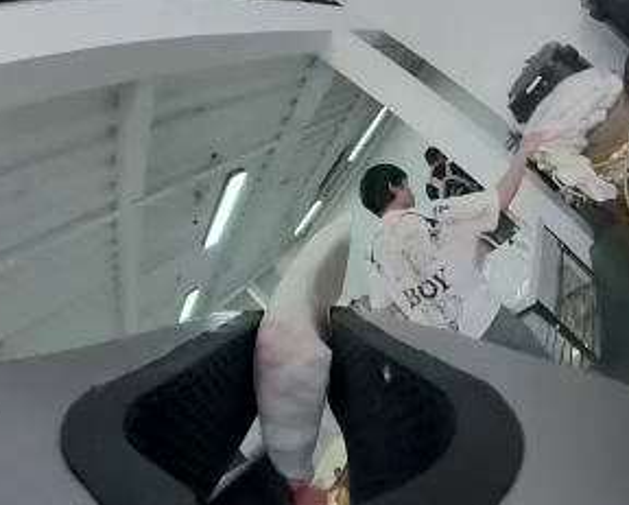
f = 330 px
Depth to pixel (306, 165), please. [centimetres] About 462 centimetres from the camera.
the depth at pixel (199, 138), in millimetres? The depth is 2292 millimetres.
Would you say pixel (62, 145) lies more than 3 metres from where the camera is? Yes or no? no
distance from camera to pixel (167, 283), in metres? It's 3.97 metres away.
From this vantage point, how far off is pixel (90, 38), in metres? Looks like 0.89 metres.
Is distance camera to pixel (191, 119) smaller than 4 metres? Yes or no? yes
